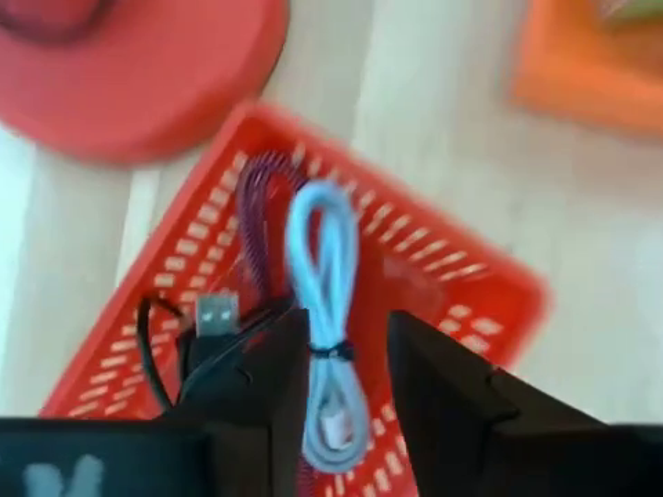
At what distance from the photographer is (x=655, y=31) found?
18.1 cm

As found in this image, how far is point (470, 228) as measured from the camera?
0.184 meters

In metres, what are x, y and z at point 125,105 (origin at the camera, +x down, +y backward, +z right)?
(-0.054, -0.164, -0.078)

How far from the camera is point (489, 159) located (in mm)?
185

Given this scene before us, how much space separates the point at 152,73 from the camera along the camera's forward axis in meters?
0.164

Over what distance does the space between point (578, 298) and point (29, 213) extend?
235mm

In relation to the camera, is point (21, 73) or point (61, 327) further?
point (61, 327)

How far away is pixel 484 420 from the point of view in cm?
6.2

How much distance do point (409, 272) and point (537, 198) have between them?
6.1 cm

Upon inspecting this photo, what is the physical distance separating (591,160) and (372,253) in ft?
0.315

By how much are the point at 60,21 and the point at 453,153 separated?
0.161 metres

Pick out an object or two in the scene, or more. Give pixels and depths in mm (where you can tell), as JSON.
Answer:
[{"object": "red basket", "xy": [445, 276], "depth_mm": 170}, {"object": "dark red cord", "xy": [252, 214]}, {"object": "black USB cable", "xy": [203, 318]}, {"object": "white coiled cable", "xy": [328, 262]}]

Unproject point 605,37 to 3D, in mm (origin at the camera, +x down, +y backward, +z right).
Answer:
(-83, -181, 108)

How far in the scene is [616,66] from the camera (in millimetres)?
181

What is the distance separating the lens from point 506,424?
58 millimetres

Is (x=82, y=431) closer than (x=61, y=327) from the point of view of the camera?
Yes

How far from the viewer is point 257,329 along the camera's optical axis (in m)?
0.148

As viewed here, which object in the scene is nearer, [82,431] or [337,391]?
[82,431]
